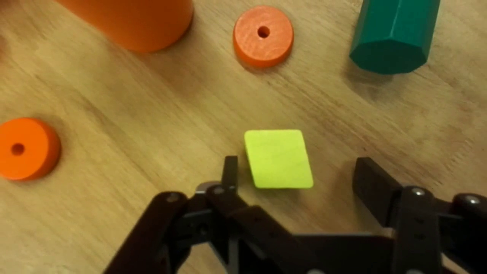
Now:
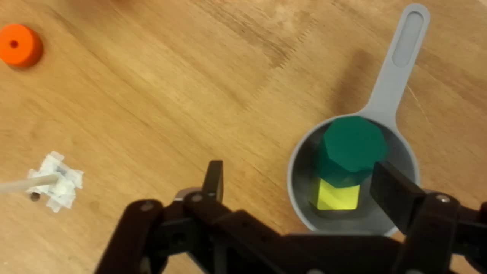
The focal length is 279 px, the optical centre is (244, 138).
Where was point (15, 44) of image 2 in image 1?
[20, 149]
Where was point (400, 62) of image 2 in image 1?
out of view
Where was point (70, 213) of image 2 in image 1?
out of view
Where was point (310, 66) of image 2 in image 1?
hidden
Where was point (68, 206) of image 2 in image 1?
out of view
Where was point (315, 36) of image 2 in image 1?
[470, 164]
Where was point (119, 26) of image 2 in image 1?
[178, 127]
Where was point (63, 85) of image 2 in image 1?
[84, 211]
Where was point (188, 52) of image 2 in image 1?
hidden
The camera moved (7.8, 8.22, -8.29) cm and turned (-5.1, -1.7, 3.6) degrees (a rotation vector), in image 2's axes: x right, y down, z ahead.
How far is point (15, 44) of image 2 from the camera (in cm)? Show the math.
Same point in image 1: (20, 149)
Lens distortion: small
With the camera's turn undone = (20, 149) rotated by (5.1, 1.7, -3.6) degrees = (34, 138)
Disparity in y = 138 − 44 = 94 px
Pixels from centre = 138 − 138 = 0 px
Depth = (focal length × move down − pixels from centre × move ahead) ÷ disparity = (279 × 8.22 − 0 × (-8.29)) ÷ 94 = (2293.38 − 0) ÷ 94 = 2293.38 ÷ 94 = 24.4 cm
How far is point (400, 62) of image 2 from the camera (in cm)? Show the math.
Same point in image 1: out of view, so can't triangulate
Depth ≈ 18.6 cm
